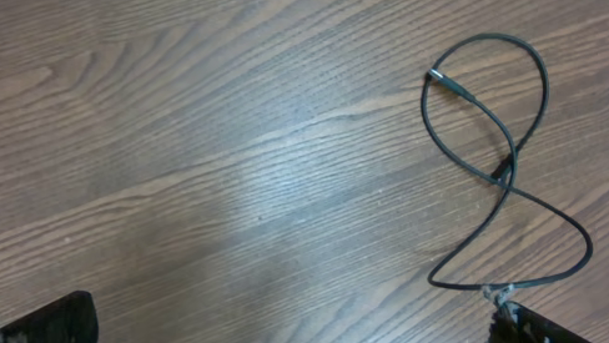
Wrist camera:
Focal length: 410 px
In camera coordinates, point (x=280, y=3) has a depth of 37.8 centimeters.
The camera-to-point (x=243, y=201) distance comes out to 35.7 centimeters.
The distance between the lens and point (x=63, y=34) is 34.7 centimeters.
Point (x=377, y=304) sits 36.7 centimeters from the camera.
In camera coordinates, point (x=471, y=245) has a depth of 38.5 centimeters.
